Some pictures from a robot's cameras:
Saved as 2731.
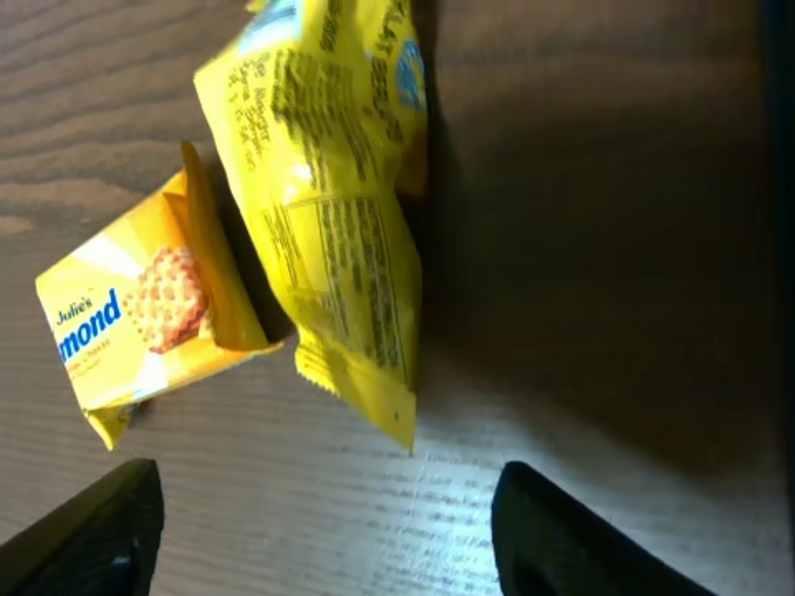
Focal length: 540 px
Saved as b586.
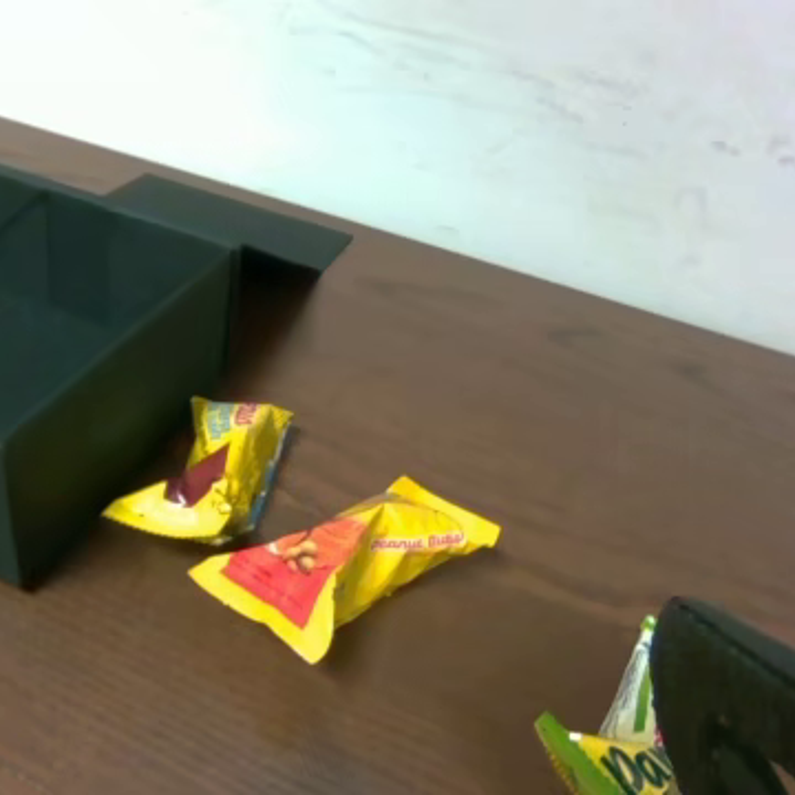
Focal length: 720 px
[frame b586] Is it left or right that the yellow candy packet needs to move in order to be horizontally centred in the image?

Right.

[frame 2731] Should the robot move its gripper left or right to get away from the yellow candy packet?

Right.

